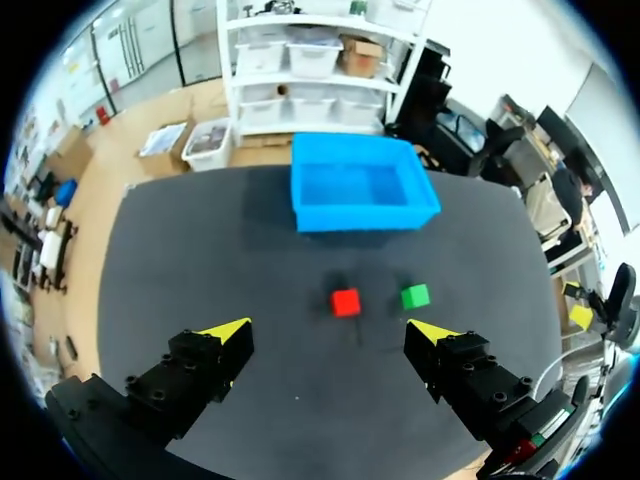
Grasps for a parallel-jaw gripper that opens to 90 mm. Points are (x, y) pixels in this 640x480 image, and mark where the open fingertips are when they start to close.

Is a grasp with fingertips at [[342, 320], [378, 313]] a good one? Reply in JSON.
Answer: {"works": false, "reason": "finger_hits_object"}

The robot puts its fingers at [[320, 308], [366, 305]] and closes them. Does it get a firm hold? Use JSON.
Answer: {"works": true}

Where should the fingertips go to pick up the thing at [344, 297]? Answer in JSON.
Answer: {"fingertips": [[324, 307], [361, 300]]}

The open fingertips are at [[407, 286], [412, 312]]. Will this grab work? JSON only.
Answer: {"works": true}

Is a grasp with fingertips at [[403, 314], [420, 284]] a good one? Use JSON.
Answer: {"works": true}

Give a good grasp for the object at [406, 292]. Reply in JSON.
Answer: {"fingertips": [[395, 316], [427, 283]]}

